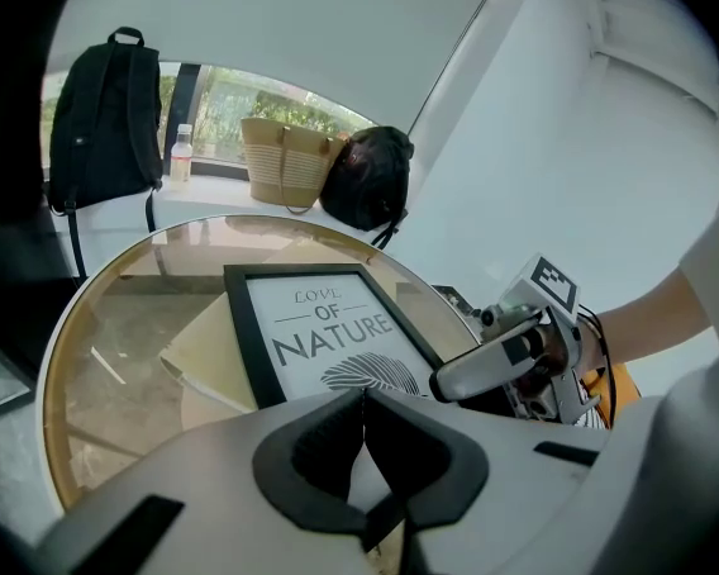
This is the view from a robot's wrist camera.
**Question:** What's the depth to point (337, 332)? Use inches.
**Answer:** 5.9 inches.

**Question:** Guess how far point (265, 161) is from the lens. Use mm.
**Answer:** 510 millimeters.

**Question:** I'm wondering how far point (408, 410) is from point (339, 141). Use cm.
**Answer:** 77.0 centimeters.

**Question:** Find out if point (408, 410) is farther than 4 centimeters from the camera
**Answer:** Yes.

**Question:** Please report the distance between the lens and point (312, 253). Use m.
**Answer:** 0.252 meters.

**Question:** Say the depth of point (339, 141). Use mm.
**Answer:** 583 millimeters.

